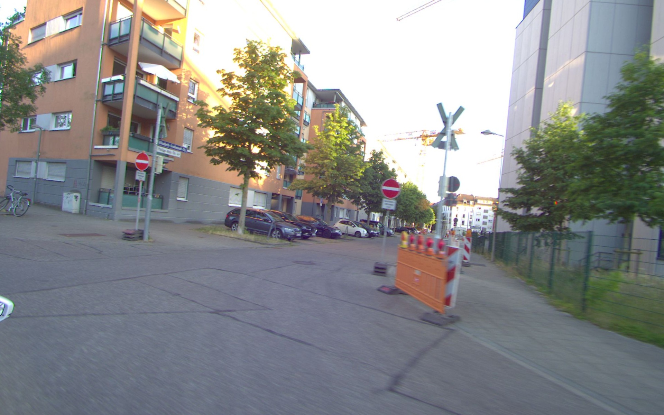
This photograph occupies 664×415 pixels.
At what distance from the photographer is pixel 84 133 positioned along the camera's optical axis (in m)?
18.1

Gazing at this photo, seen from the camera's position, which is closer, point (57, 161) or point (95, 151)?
point (95, 151)

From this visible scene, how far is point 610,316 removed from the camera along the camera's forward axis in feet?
23.0

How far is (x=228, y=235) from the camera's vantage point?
16310mm

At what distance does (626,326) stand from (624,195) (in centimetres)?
637

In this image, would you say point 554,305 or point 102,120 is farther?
point 102,120

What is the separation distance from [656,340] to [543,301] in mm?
2788

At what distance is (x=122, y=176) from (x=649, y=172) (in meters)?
20.8

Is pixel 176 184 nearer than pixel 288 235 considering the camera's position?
No

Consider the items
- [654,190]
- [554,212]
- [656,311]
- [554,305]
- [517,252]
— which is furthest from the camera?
[554,212]

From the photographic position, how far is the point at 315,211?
44171mm

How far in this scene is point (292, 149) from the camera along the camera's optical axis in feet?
57.9

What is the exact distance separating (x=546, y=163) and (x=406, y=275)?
51.6 ft

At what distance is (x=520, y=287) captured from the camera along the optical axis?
10.3 metres

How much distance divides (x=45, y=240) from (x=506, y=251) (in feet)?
60.7

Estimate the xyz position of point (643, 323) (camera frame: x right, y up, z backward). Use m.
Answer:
(5.58, -1.84, -6.15)

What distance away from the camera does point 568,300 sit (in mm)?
7938

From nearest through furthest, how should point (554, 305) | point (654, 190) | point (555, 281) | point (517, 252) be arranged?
point (554, 305) → point (555, 281) → point (654, 190) → point (517, 252)

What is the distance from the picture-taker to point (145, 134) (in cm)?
2002

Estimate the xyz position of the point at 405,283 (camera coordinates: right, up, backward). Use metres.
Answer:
(1.60, -1.41, -7.57)

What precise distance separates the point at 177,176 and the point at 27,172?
1080 cm

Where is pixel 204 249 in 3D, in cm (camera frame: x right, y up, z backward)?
(-467, -113, -1239)

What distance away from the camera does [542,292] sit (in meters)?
9.51
